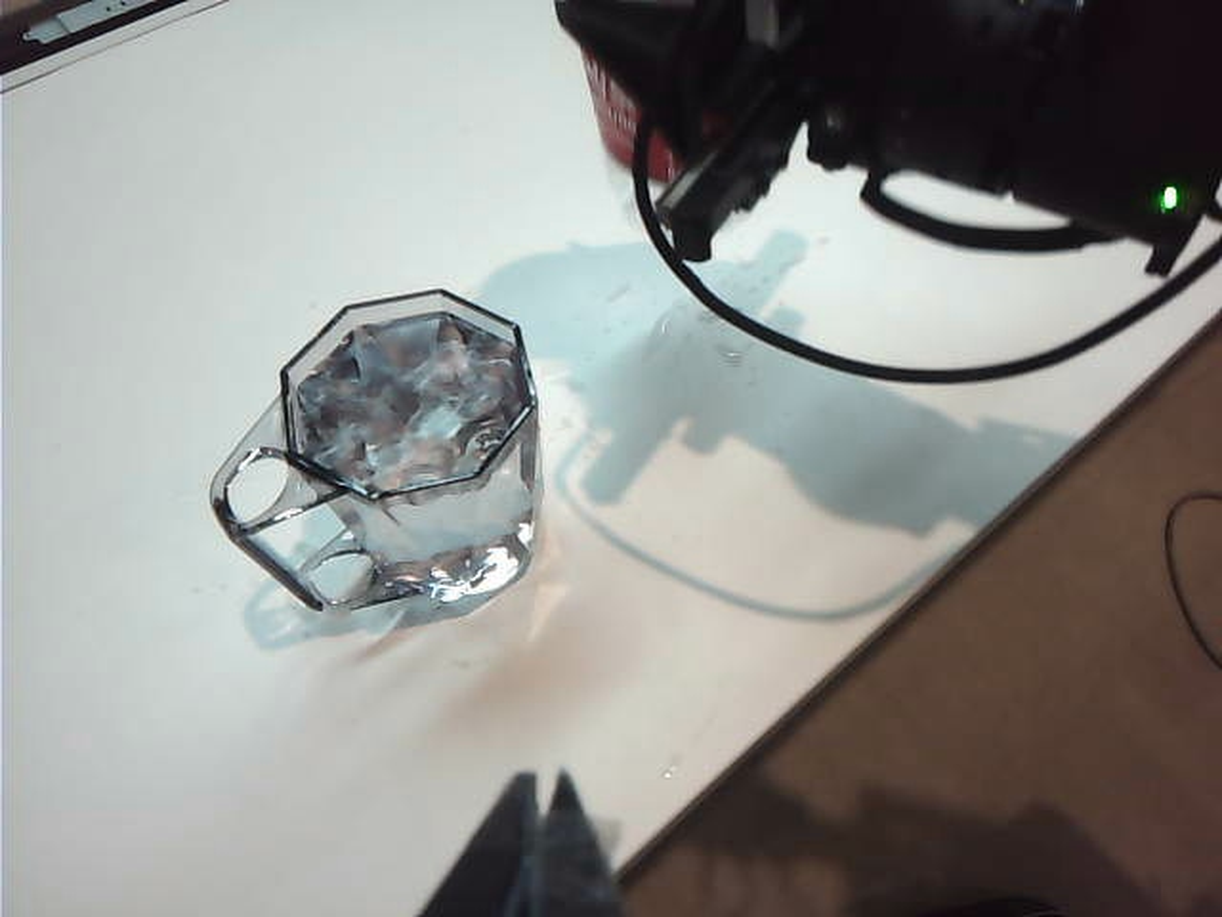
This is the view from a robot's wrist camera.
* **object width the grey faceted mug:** 96 millimeters
